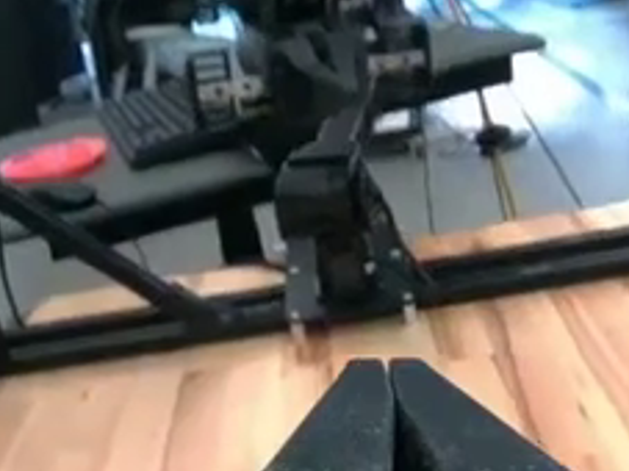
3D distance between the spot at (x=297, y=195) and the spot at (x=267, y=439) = 23.5 cm
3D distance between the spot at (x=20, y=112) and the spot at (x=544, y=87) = 291.0 cm
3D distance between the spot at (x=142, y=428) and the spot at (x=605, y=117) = 407.0 cm
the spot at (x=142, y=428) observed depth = 74.6 cm
